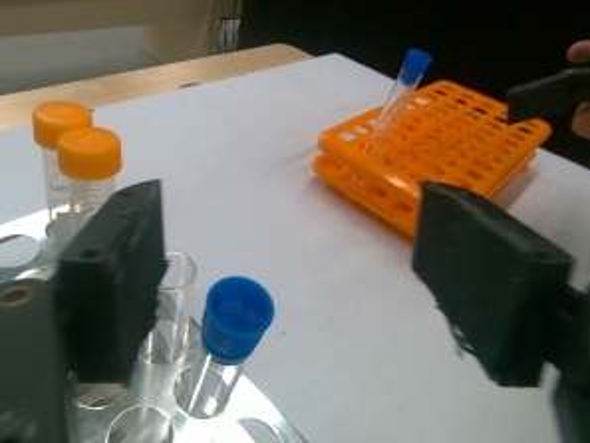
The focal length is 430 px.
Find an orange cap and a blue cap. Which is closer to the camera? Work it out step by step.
Orange cap: at (86, 146), depth: about 14.1 cm
Blue cap: at (239, 312), depth: about 10.3 cm
Compare the depths: 10.3 < 14.1
Answer: blue cap
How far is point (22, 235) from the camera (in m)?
0.18
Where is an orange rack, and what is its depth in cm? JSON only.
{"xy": [455, 146], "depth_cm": 36.4}
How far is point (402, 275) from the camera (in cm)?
30.2
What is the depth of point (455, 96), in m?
0.45
